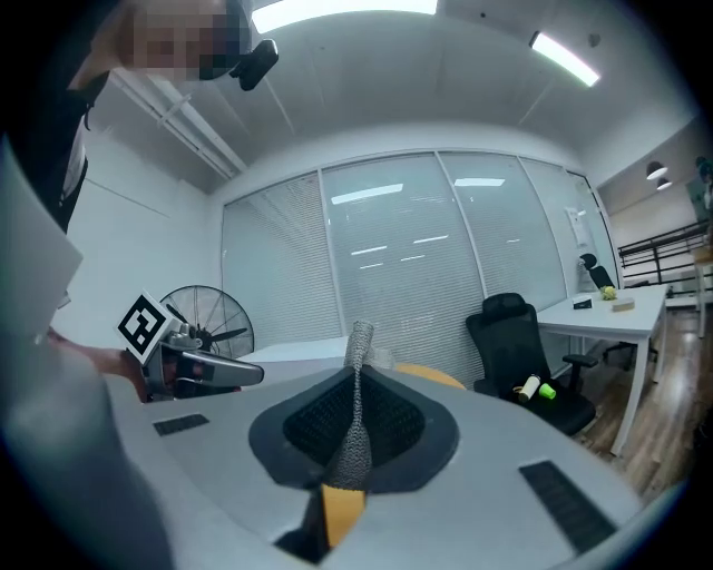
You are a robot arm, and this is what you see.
* **direct distance the point at (214,324)–the point at (353,149) (feet):** 6
* **depth reading for the point at (341,258) (feet):** 4
* **depth at the point at (295,266) (feet):** 4
* **the point at (298,136) z-depth (feet):** 5
* **camera-to-point at (359,315) distance (feet):** 4
* **the point at (353,158) camera depth (feet):** 4
* **closer: the point at (353,149) or the point at (214,324):** point at (214,324)
